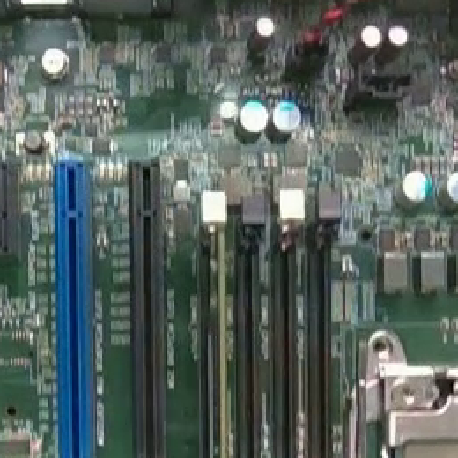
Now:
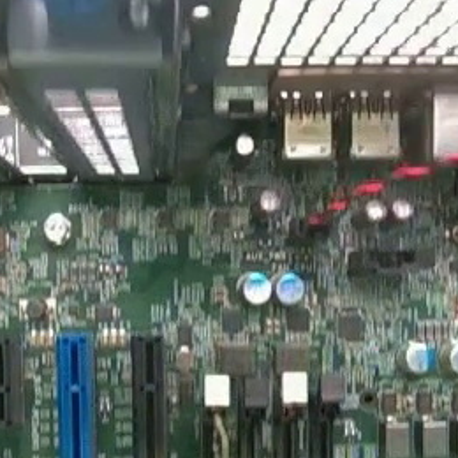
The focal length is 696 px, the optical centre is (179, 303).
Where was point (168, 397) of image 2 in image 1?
[165, 230]
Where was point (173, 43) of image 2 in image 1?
out of view
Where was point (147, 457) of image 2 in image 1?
[144, 288]
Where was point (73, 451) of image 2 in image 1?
[69, 279]
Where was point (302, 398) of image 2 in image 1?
[299, 216]
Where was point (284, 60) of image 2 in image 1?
out of view
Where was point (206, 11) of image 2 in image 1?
out of view
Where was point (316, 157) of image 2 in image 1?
out of view
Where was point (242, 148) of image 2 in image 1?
out of view
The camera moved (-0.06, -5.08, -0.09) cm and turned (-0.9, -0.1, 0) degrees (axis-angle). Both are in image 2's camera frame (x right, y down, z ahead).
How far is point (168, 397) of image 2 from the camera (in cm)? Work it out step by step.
Match in image 1: (165, 230)
Lens distortion: small
With the camera's turn undone = (165, 230) rotated by (0.9, 0.1, 0) degrees = (166, 219)
Disparity in y = 219 - 397 = -178 px
Pixels from centre = 219 - 303 = -84 px
Depth = (focal length * move down - pixels from centre * move ahead) / disparity = (696 * (-5.08) - (-84) * (-0.09)) / (-178) = (-3535.68 - 7.56) / (-178) = -3543.24 / (-178) = 19.9 cm
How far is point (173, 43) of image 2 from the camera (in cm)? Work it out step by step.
Match in image 1: out of view, so can't triangulate
Estimated depth ~ 9.1 cm
